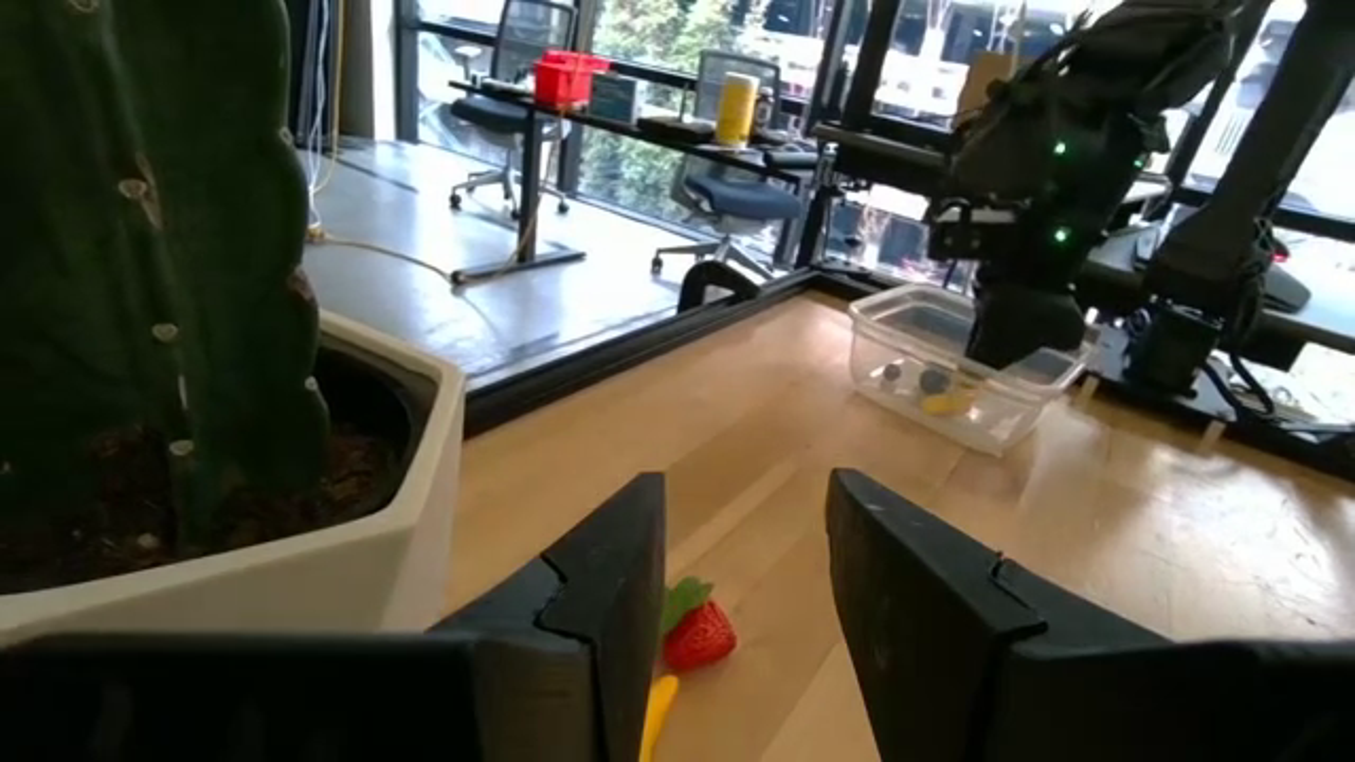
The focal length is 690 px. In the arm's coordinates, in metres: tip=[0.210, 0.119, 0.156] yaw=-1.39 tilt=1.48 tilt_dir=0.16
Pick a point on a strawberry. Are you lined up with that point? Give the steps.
Strawberry: at (699, 633)
Spot straight below the gripper: below the image
Error right in the image ≈ 0.027 m
Error up in the image ≈ 0.128 m
Image right, in the arm's axes = (cos(yaw), sin(yaw)) = (cos(-1.39), sin(-1.39)) = (0.180, -0.984)
Image up, in the arm's axes = (-sin(yaw), cos(yaw)) = (0.984, 0.180)
Move = error right · image right + error up · image up = 0.027 · (0.180, -0.984) + 0.128 · (0.984, 0.180) = (0.131, -0.004) m
New position = tip + move = (0.210, 0.119) + (0.131, -0.004) = (0.341, 0.115) m
Distance to move = √(0.131² + (-0.004)²) = 0.131 m
Lined up (within 0.02 m)? 0.131 ≥ 0.02, so no
